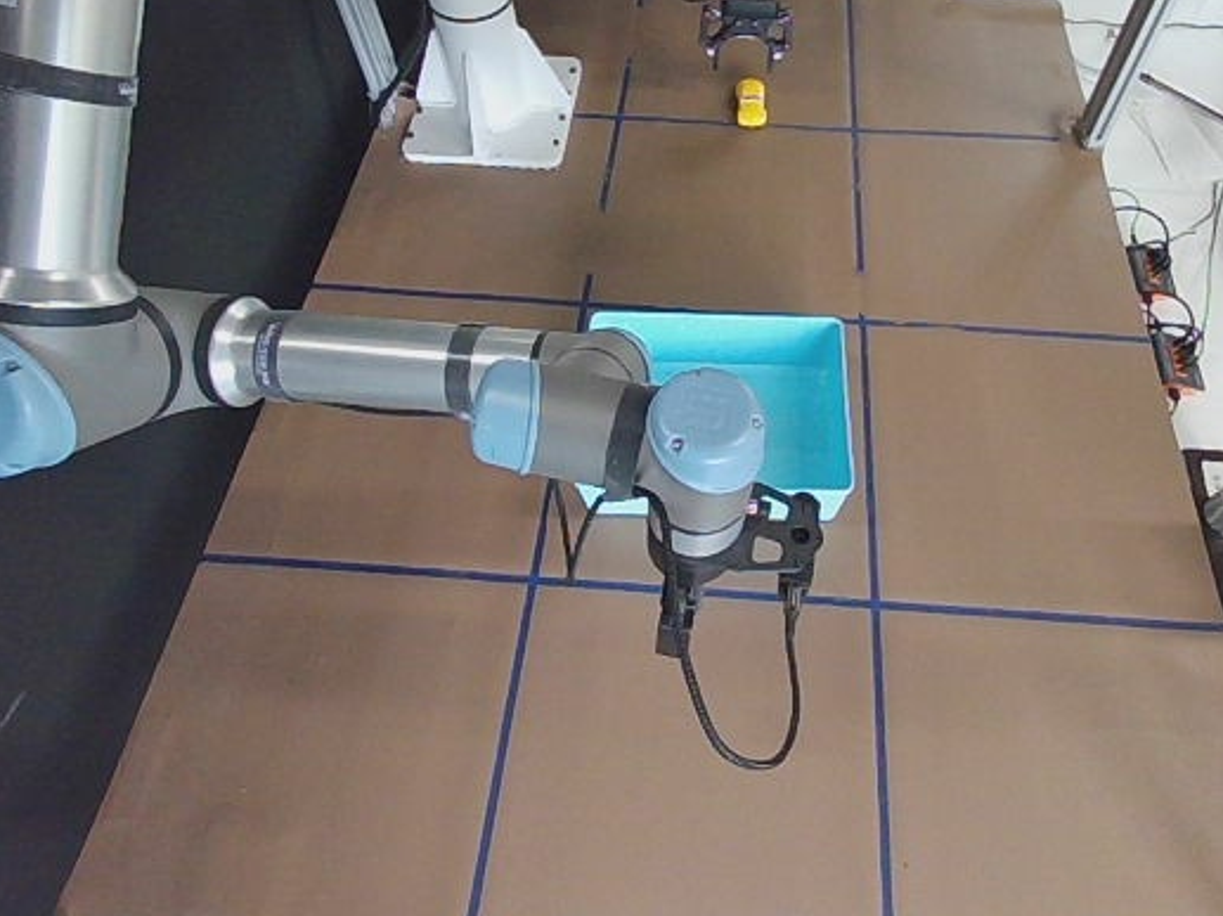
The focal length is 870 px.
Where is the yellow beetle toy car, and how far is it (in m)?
(751, 91), 1.474 m
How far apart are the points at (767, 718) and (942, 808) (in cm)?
19.4
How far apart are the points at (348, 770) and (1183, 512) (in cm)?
100.4
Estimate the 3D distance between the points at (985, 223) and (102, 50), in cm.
113.7
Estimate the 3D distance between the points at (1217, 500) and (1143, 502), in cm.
9.7
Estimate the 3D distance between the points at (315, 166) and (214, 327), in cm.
84.9
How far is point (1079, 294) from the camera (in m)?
1.265
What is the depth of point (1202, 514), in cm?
108.1
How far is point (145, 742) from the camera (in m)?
0.924
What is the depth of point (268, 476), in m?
1.097
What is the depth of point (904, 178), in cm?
140.1
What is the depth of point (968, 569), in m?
1.031
